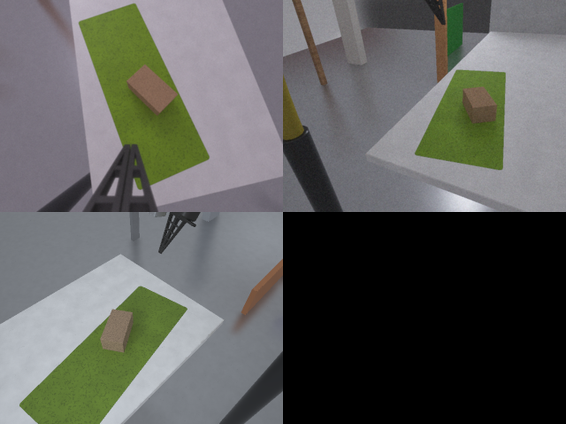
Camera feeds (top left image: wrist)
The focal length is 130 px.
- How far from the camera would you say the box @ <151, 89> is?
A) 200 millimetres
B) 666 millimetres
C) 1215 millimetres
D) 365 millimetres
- D
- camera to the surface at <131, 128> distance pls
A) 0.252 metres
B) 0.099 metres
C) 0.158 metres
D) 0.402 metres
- D
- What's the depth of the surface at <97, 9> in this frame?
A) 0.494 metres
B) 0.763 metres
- A
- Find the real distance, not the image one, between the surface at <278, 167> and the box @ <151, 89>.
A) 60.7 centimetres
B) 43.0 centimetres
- B
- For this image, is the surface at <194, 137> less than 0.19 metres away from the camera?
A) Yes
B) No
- B
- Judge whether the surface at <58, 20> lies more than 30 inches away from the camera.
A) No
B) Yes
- B
